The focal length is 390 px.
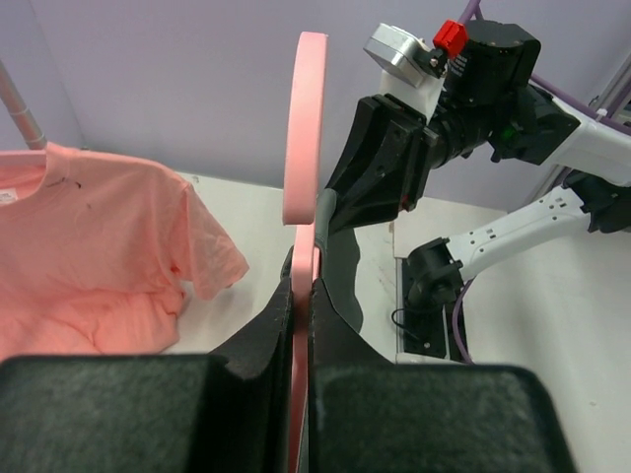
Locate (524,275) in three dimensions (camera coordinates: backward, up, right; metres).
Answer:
(-0.786, -0.074, 0.416)

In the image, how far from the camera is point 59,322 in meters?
0.581

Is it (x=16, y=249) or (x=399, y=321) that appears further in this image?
(x=399, y=321)

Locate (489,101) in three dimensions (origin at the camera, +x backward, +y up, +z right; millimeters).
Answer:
(-353, 127, 155)

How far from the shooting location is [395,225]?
83.4 cm

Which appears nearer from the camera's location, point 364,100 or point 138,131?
point 364,100

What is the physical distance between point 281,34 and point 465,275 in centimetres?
52.1

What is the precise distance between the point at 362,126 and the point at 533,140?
17.8cm

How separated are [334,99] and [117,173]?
460mm

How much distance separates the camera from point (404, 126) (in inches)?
12.03

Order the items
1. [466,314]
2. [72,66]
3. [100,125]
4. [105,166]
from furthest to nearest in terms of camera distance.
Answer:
[100,125]
[72,66]
[466,314]
[105,166]

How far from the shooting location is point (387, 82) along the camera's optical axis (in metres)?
0.319

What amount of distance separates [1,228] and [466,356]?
0.688 m

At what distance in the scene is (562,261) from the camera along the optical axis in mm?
825

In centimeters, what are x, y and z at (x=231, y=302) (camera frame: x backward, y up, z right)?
(-67.1, -10.9, -15.8)

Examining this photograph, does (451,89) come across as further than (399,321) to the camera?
No

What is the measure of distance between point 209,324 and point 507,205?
27.88 inches

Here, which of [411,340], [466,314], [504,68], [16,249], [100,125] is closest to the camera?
[504,68]

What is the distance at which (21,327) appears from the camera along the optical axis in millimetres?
567

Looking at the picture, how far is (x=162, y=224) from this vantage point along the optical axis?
1.602 feet

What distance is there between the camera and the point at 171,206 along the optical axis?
47.0 centimetres

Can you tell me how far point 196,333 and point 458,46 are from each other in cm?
54.4

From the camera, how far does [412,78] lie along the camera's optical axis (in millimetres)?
290
